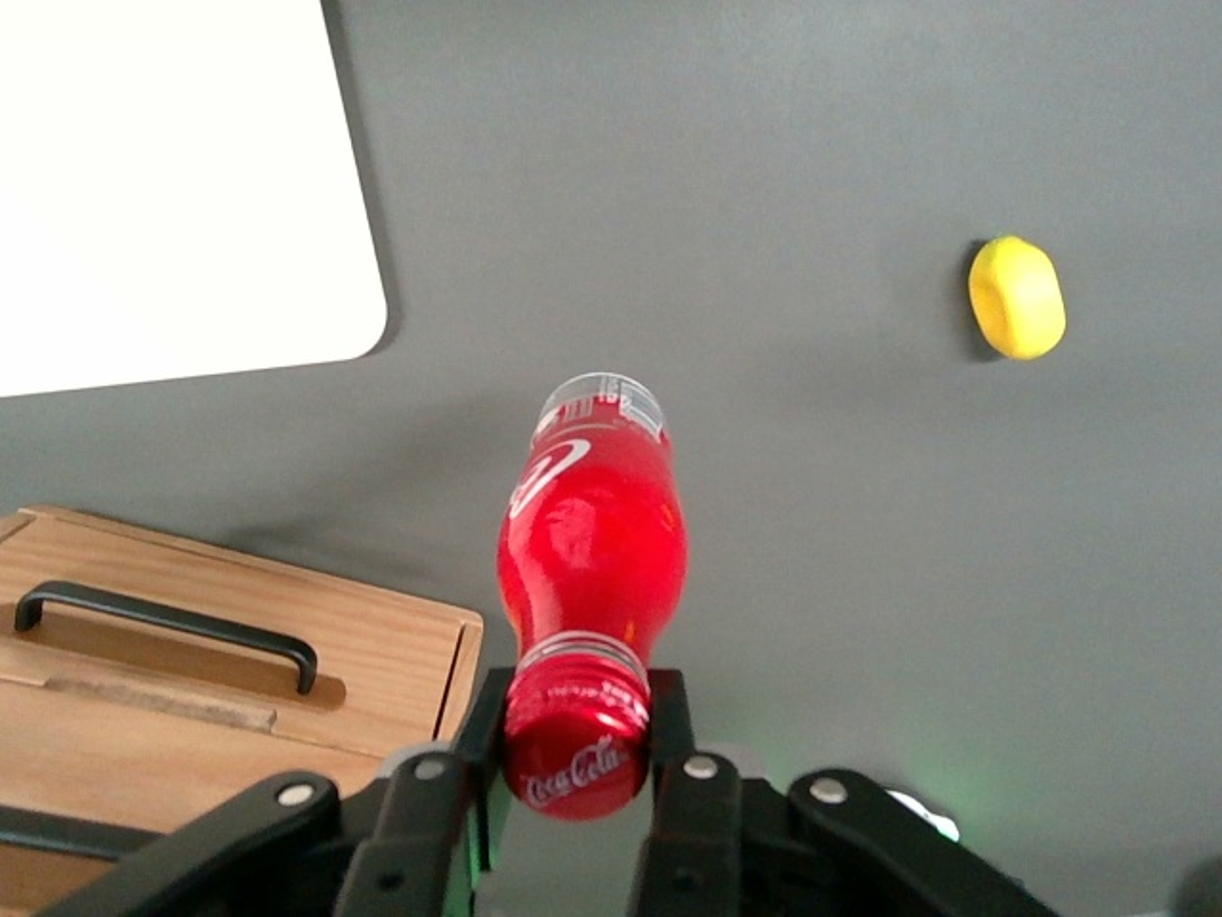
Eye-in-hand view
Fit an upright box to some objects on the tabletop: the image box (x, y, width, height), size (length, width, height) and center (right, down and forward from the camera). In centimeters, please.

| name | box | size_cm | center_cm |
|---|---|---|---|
| yellow object | [968, 235, 97, 124] | [7.6, 4.3, 5.2] | [26.4, -11.0, 48.5] |

